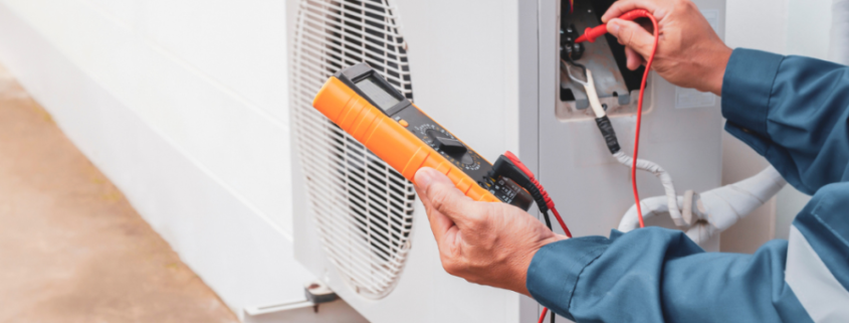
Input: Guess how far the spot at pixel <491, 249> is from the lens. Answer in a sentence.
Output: The z-distance from the camera to the spot at pixel <491, 249> is 28.3 in.
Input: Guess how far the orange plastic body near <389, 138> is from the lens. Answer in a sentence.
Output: The z-distance from the camera to the orange plastic body near <389, 138> is 31.1 in.
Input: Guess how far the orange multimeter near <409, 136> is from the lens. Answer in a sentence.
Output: The z-distance from the camera to the orange multimeter near <409, 136> is 31.0 in.
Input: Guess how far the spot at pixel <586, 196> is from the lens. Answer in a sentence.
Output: The z-distance from the camera to the spot at pixel <586, 196> is 33.6 in.
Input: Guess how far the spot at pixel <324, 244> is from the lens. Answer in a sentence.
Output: The z-distance from the camera to the spot at pixel <324, 244> is 44.9 in.
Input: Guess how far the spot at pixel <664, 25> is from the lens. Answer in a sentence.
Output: The z-distance from the camera to the spot at pixel <664, 25> is 31.9 in.
